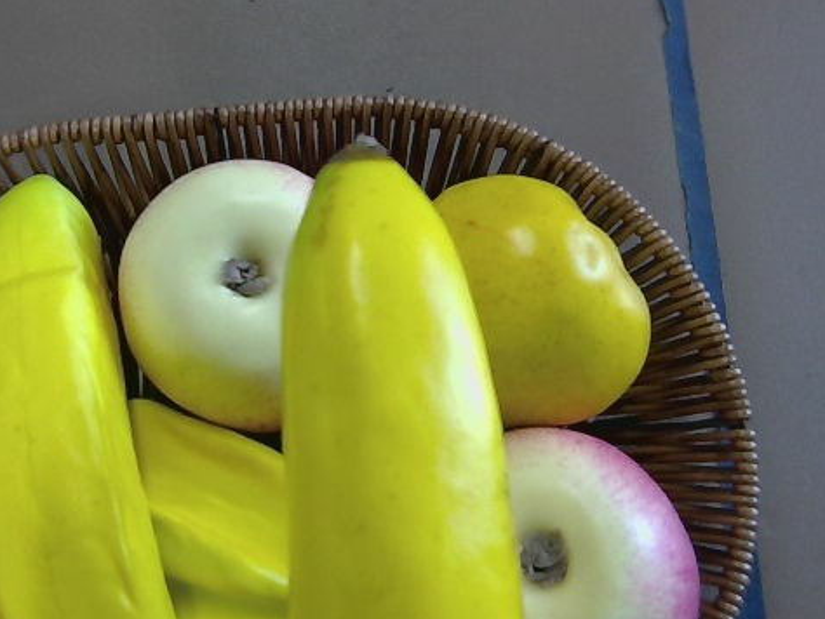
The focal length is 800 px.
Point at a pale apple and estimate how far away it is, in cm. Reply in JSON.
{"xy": [218, 313], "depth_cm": 21.4}
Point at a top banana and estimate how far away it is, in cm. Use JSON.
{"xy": [399, 470], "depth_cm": 10.9}
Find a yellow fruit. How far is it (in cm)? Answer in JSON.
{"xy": [549, 296], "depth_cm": 21.0}
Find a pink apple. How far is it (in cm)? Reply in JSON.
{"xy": [603, 574], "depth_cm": 19.6}
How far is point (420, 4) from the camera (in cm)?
31.1
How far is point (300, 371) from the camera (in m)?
0.120
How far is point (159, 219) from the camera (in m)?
0.225
